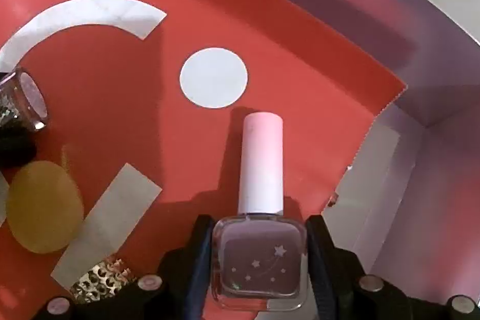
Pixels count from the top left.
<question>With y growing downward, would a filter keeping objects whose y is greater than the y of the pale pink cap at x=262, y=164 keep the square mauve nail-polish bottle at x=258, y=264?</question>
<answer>yes</answer>
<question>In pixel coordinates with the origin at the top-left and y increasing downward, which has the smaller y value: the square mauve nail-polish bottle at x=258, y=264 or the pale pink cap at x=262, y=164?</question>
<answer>the pale pink cap</answer>
